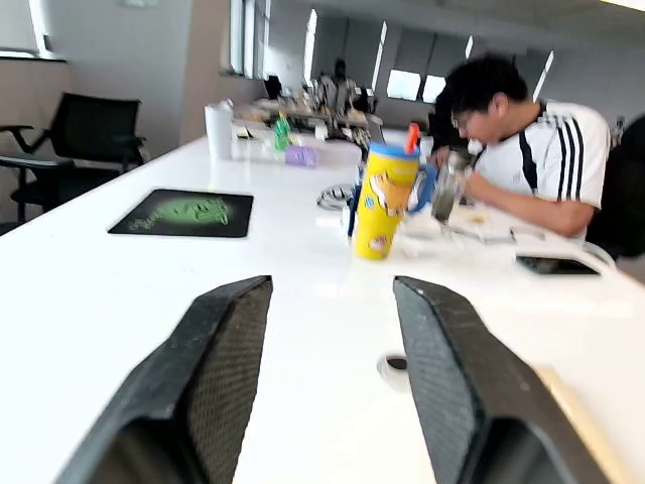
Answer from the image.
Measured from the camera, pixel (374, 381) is three hundred thirty-nine millimetres away.
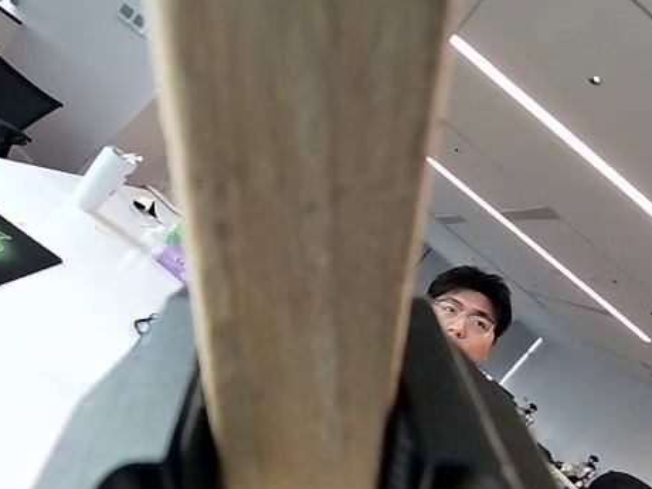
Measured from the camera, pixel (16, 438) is three hundred sixty-three millimetres away.
